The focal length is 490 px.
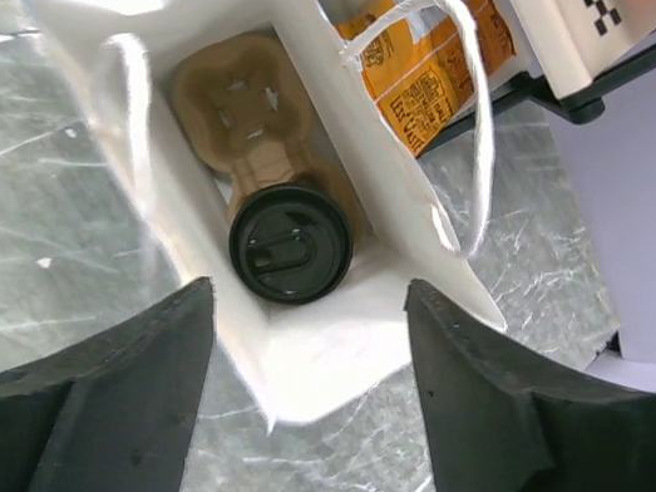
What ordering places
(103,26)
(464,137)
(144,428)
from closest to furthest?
(144,428) < (103,26) < (464,137)

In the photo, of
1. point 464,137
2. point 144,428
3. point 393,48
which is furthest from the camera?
point 464,137

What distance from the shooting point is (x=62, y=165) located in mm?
396

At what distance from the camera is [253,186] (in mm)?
418

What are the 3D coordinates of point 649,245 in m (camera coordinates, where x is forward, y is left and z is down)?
(0.651, -0.427, -0.001)

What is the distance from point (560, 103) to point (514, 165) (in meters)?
0.281

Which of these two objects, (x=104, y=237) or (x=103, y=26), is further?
(x=104, y=237)

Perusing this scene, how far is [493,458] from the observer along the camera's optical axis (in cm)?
7.5

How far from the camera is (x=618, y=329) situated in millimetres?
741

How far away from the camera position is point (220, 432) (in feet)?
1.471

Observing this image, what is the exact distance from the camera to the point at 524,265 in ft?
2.128

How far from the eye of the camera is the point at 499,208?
2.074 ft

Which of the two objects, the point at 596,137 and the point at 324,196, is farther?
the point at 596,137

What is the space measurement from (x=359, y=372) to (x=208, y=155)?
241mm

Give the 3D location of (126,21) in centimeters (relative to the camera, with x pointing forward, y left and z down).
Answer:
(22.7, 9.5, -10.5)

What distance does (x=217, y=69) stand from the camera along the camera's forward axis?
0.419 meters

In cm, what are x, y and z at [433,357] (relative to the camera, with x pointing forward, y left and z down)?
(11.7, -2.5, 2.6)

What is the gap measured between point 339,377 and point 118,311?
24.2 centimetres

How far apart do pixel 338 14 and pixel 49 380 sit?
0.504 metres

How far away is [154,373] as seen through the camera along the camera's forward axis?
4.00 inches

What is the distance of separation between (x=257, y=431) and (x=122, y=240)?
213mm

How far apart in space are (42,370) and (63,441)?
18 millimetres

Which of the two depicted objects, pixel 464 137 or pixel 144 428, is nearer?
pixel 144 428
